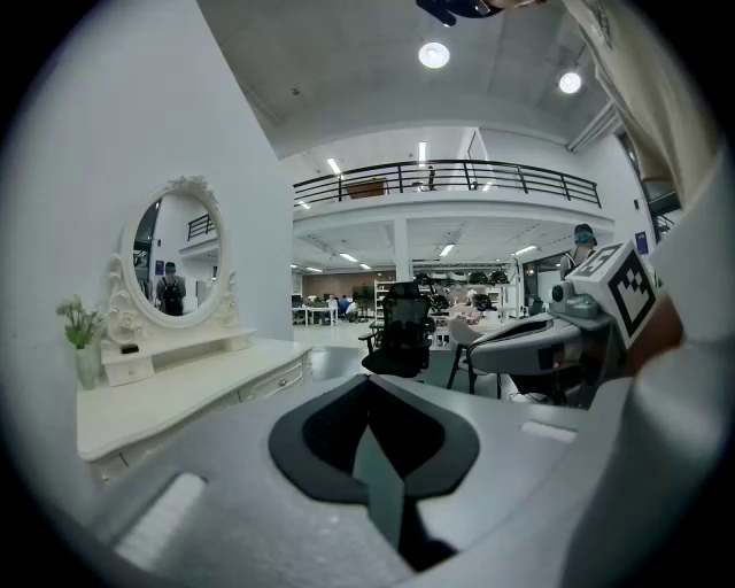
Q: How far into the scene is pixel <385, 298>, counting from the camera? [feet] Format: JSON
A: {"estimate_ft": 6.5}
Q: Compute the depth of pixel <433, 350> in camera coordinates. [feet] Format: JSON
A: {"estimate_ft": 10.8}
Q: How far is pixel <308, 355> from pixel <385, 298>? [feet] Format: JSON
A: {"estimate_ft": 4.1}
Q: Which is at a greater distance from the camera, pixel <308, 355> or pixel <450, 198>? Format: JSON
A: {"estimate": "pixel <450, 198>"}
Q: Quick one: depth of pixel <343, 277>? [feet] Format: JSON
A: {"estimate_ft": 19.4}
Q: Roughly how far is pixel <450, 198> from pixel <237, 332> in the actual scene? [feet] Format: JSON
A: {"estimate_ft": 11.7}
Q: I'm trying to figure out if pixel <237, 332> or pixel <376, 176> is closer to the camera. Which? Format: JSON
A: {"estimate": "pixel <237, 332>"}
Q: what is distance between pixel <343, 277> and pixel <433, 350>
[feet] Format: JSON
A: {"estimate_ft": 12.4}
